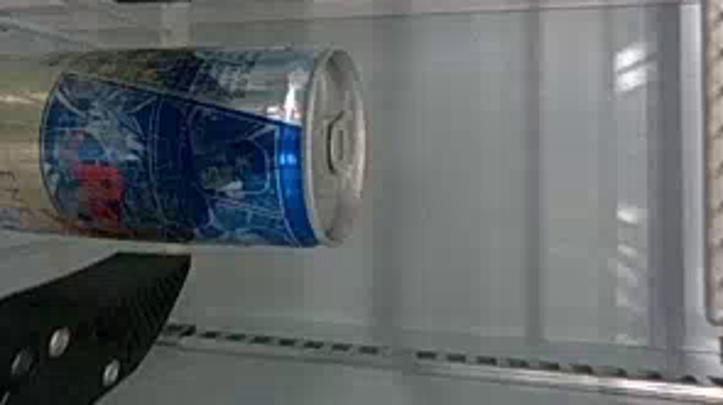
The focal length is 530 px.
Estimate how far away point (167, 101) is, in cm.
12.4
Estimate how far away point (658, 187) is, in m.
0.267
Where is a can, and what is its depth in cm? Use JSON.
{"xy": [194, 146], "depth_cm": 12.0}
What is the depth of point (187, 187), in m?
0.122
